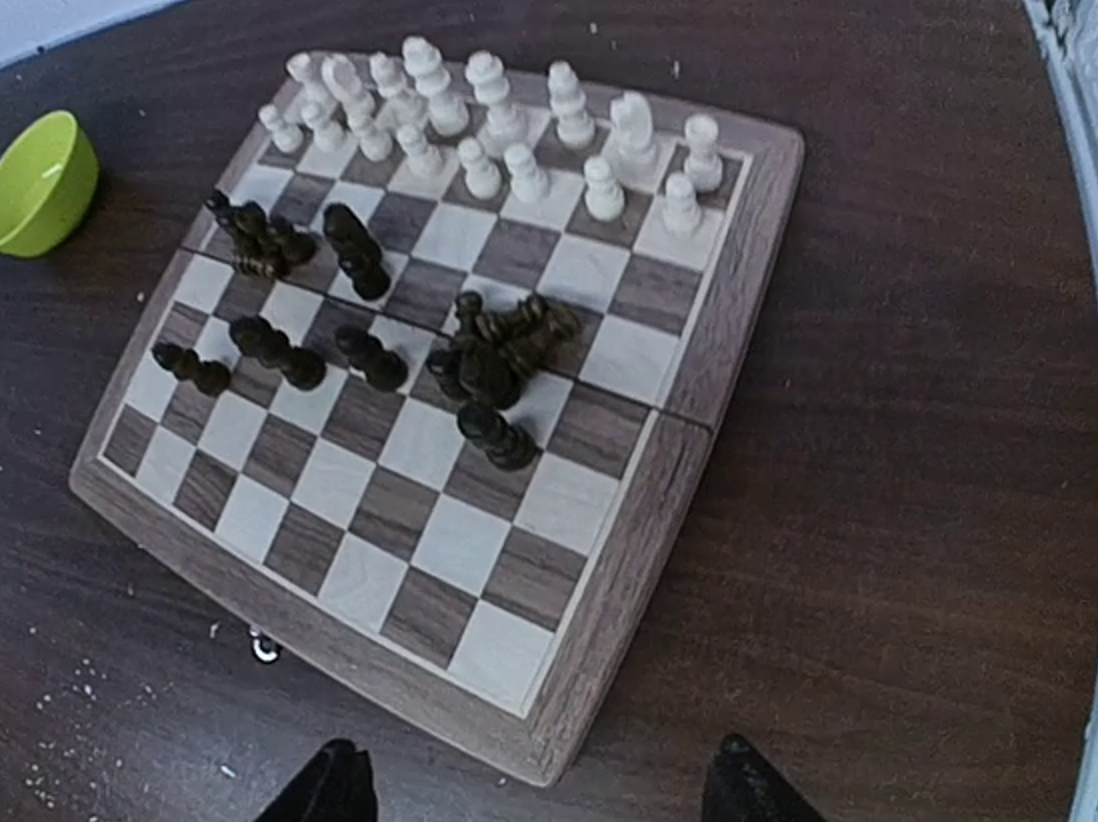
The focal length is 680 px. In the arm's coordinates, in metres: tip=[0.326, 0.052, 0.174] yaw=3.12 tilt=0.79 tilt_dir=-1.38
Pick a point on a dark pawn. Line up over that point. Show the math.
Dark pawn: pixel (365, 353)
Where the gripper would land: (627, 698)
Gap right in the image ≈ -0.084 m
Gap up in the image ≈ 0.126 m
Image right, in the arm's axes = (cos(yaw), sin(yaw)) = (cos(3.12), sin(3.12)) = (-1.000, 0.022)
Image up, in the arm's axes = (-sin(yaw), cos(yaw)) = (-0.022, -1.000)
Move = gap right × image right + gap up × image up = -0.084 × (-1.000, 0.022) + 0.126 × (-0.022, -1.000) = (0.081, -0.128) m
Target = tip + move = (0.326, 0.052) + (0.081, -0.128) = (0.407, -0.076) m
Length of the move = √(0.081² + (-0.128)²) = 0.151 m
Already lined up (within 0.02 m)? 0.151 ≥ 0.02, so no
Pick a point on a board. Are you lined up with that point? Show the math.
Board: pixel (467, 593)
Where the gripper would land: (627, 698)
Gap right in the image ≈ -0.055 m
Gap up in the image ≈ 0.042 m
Image right, in the arm's axes = (cos(yaw), sin(yaw)) = (cos(3.12), sin(3.12)) = (-1.000, 0.022)
Image up, in the arm's axes = (-sin(yaw), cos(yaw)) = (-0.022, -1.000)
Move = gap right × image right + gap up × image up = -0.055 × (-1.000, 0.022) + 0.042 × (-0.022, -1.000) = (0.054, -0.043) m
Target = tip + move = (0.326, 0.052) + (0.054, -0.043) = (0.380, 0.009) m
Length of the move = √(0.054² + (-0.043)²) = 0.069 m
Lined up (within 0.02 m)? 0.069 ≥ 0.02, so no
